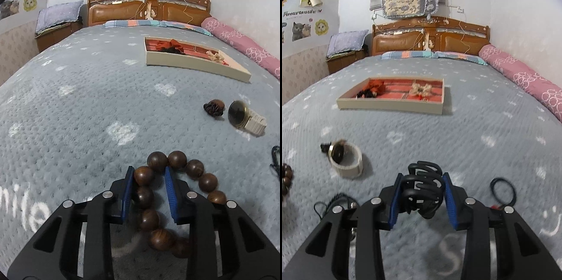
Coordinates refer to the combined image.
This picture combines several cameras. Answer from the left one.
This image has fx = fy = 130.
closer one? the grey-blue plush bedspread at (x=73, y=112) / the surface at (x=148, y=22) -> The grey-blue plush bedspread at (x=73, y=112).
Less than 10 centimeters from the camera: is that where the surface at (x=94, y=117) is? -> No.
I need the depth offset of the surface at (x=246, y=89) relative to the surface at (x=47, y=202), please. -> Roughly 16.7 centimeters.
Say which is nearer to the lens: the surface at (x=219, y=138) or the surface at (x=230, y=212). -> The surface at (x=230, y=212).
